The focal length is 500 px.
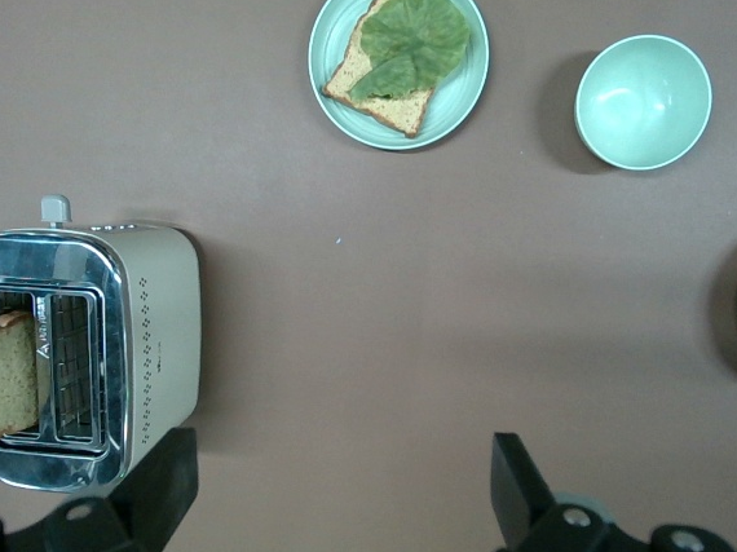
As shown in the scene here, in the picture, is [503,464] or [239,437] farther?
[239,437]

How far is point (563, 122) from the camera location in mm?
562

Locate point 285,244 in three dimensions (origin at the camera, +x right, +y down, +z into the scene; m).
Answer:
(-0.100, -0.037, 0.605)

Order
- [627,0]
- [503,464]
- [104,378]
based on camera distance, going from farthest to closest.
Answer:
[627,0]
[104,378]
[503,464]

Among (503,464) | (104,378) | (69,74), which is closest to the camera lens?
(503,464)

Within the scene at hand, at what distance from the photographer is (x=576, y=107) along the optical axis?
0.519 metres

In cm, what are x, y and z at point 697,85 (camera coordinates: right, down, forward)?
(33.8, -19.5, 50.3)

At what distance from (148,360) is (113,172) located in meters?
0.260

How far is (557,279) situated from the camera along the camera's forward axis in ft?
1.918

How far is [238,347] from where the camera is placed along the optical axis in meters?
0.626

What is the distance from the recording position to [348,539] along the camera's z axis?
0.648 meters

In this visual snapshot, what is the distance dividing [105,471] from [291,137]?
1.301ft

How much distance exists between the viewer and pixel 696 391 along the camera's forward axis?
0.587 metres

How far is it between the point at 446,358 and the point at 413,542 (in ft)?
0.809

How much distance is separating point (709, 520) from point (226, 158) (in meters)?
0.733

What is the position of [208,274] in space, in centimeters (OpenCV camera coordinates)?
(-19.6, -0.2, 61.7)

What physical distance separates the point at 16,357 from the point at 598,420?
62.2cm

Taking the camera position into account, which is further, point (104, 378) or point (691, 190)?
point (691, 190)

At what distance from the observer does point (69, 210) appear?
1.633 ft

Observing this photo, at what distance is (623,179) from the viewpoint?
1.852ft

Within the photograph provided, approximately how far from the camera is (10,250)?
0.449 meters

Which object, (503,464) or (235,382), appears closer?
(503,464)

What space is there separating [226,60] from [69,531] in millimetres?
580
